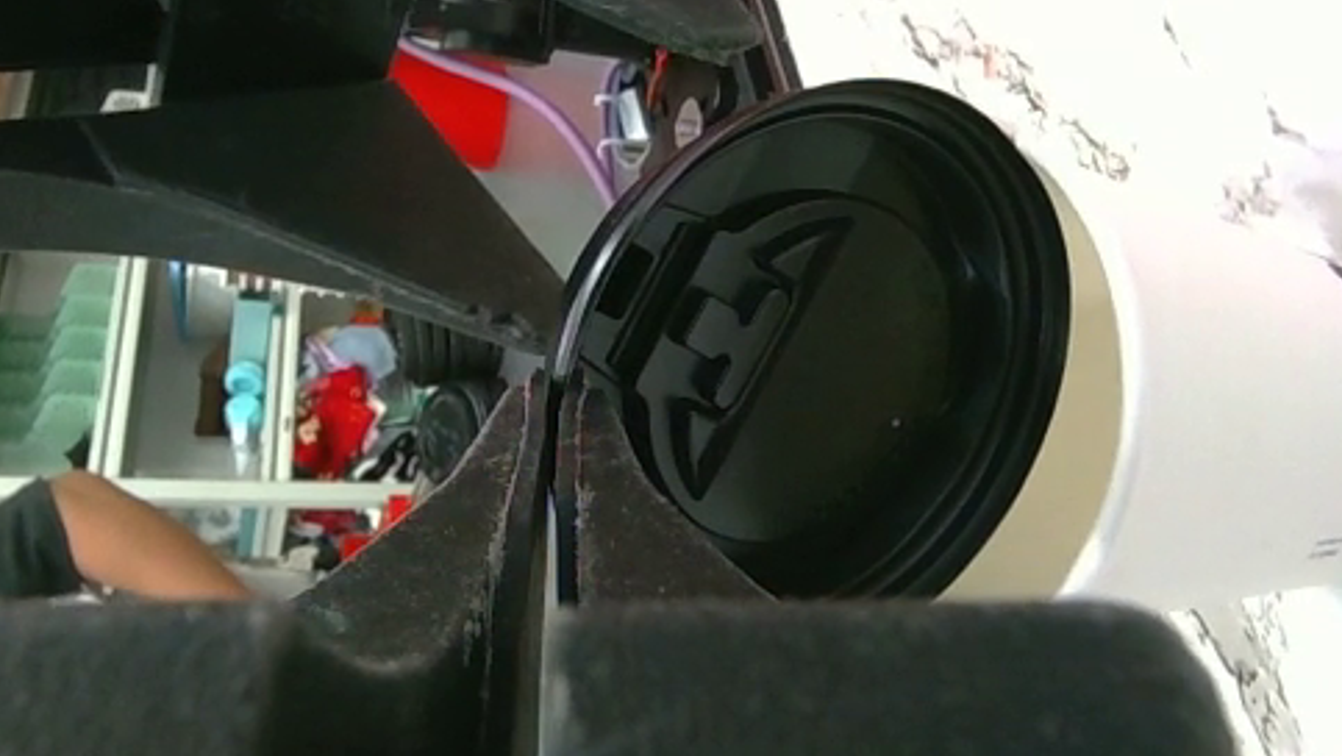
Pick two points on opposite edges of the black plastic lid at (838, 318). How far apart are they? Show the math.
True size ≈ 6.9 cm
Opposite edges: (678, 158), (1014, 494)
Apparent size = √((1014 - 678)² + (494 - 158)²) = 475 px
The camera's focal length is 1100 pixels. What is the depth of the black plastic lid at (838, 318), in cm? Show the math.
Depth = focal length · true size / apparent size = 1100 · 6.9 / 475 = 16.0 cm
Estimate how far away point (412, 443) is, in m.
2.237
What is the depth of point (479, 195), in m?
0.216
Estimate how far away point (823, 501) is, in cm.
17.3
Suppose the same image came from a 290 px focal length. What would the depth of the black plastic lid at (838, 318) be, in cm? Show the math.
Depth = focal length · true size / apparent size = 290 · 6.9 / 475 = 4.2 cm
